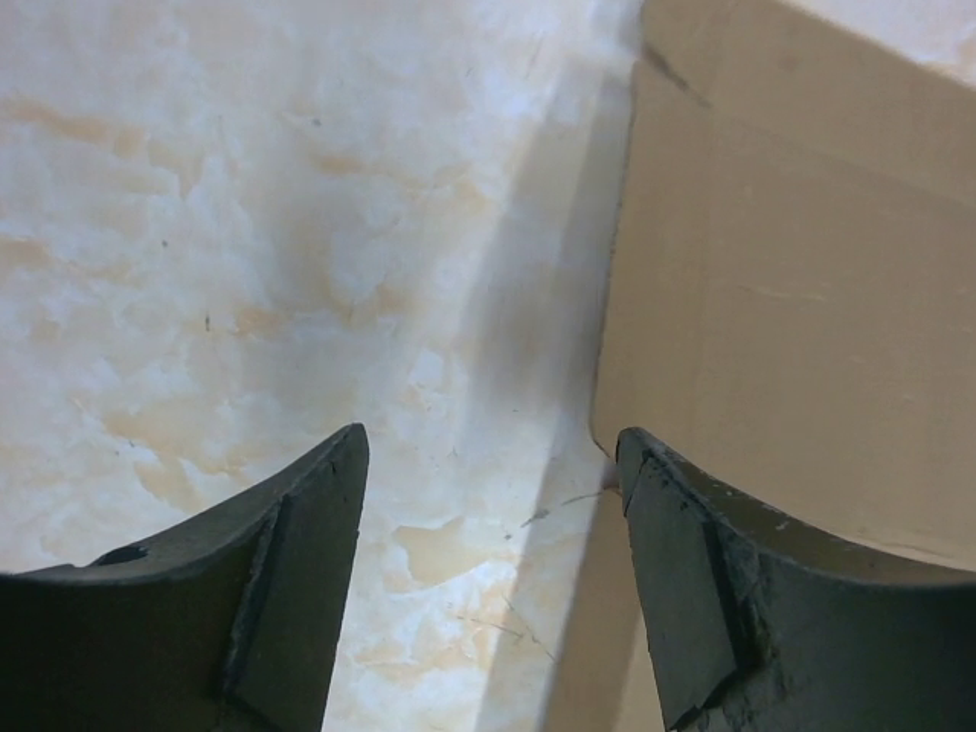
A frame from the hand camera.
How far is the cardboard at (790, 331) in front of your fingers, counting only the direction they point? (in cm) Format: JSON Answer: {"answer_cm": 11.8}
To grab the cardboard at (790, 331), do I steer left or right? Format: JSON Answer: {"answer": "right"}
